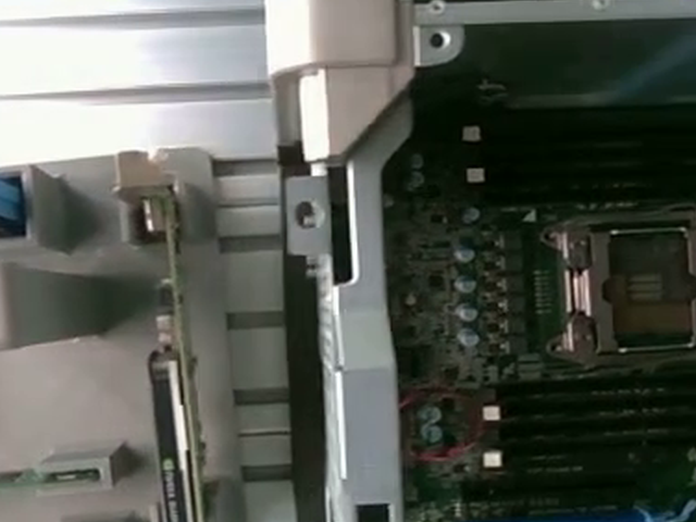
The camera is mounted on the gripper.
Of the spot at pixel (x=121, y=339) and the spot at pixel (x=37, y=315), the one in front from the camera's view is the spot at pixel (x=37, y=315).
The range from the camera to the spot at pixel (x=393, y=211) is 366 mm.
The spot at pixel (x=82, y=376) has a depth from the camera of 361 mm.
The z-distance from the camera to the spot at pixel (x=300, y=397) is 369 mm.
